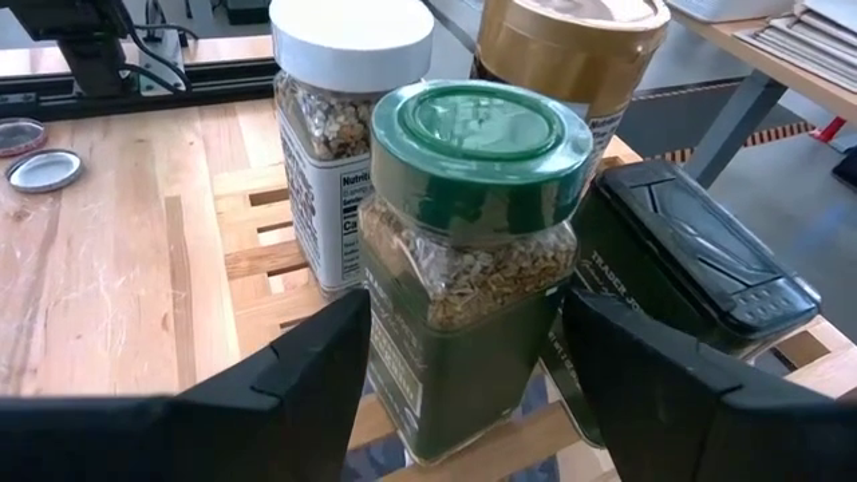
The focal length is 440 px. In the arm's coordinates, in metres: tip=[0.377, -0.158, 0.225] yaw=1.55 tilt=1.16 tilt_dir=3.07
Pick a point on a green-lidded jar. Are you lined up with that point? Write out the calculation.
Green-lidded jar: at (468, 268)
Spot straight below the gripper: (467, 312)
Offset right in the picture: about -0.006 m
Offset up in the picture: about -0.008 m (measured parallel to the ground, though from here the point appears above the landing spot)
Picture right, in the arm's axes = (cos(yaw), sin(yaw)) = (cos(1.55), sin(1.55)) = (0.021, 1.000)
Picture up, in the arm's axes = (-sin(yaw), cos(yaw)) = (-1.000, 0.021)
Move = offset right * picture right + offset up * picture up = -0.006 * (0.021, 1.000) + (-0.008) * (-1.000, 0.021) = (0.008, -0.006) m
Goal = tip + move = (0.377, -0.158) + (0.008, -0.006) = (0.385, -0.164) m
Distance to move = sqrt(0.008^2 + (-0.006)^2) = 0.010 m
Lined up (within 0.02 m)? 0.010 < 0.02, so yes
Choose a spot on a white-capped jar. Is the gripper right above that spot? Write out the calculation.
White-capped jar: at (340, 134)
Spot straight below the gripper: (467, 312)
Offset right in the picture: about -0.037 m
Offset up in the picture: about 0.041 m
Picture right, in the arm's axes = (cos(yaw), sin(yaw)) = (cos(1.55), sin(1.55)) = (0.021, 1.000)
Picture up, in the arm's axes = (-sin(yaw), cos(yaw)) = (-1.000, 0.021)
Move = offset right * picture right + offset up * picture up = -0.037 * (0.021, 1.000) + 0.041 * (-1.000, 0.021) = (-0.042, -0.036) m
Goal = tip + move = (0.377, -0.158) + (-0.042, -0.036) = (0.335, -0.194) m
Distance to move = sqrt((-0.042)^2 + (-0.036)^2) = 0.055 m
Lined up (within 0.02 m)? 0.055 >= 0.02, so no
